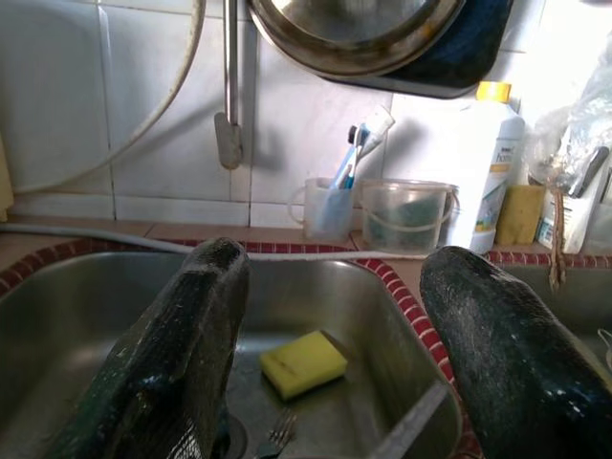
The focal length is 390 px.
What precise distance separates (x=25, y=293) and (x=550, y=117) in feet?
2.318

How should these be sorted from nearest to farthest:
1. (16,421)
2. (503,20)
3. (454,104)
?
(16,421) < (503,20) < (454,104)

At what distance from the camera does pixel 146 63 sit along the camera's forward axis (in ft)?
1.616

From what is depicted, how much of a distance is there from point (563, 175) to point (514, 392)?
0.575 m

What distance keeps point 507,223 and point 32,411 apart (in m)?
0.656

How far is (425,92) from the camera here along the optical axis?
0.536m

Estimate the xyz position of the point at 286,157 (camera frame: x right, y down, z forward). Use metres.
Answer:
(-0.033, -0.102, 0.555)

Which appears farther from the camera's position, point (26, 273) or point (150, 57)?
point (150, 57)

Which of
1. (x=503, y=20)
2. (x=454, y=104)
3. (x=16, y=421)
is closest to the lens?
(x=16, y=421)

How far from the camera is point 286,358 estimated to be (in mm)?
500

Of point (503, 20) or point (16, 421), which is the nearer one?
point (16, 421)

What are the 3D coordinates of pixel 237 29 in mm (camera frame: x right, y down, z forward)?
(-92, -255, 490)

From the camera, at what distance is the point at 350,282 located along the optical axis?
1.667 feet

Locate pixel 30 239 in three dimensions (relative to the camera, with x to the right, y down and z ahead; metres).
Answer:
(-0.339, 0.015, 0.461)

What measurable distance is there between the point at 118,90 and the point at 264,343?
0.392m

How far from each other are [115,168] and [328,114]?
1.008ft

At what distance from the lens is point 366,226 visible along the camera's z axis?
1.658ft

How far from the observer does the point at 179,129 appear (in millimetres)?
523

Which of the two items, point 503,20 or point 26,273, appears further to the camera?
point 503,20

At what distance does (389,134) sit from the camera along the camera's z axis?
563 millimetres

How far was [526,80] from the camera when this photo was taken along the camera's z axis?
1.834ft

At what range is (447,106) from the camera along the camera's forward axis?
559 mm

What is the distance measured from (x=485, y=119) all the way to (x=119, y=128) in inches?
18.82
